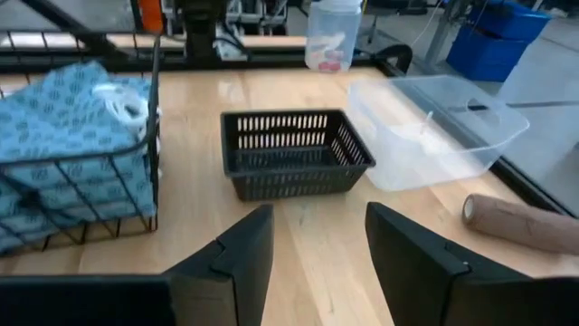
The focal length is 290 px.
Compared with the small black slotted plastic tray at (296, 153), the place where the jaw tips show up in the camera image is lower.
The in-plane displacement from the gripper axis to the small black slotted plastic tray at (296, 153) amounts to 0.5 cm left and 6.5 cm down.
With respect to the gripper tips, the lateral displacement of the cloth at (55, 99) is 24.6 cm left.
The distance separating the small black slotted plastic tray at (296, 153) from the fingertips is 26.9 cm.
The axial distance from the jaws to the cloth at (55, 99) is 19.6 cm.
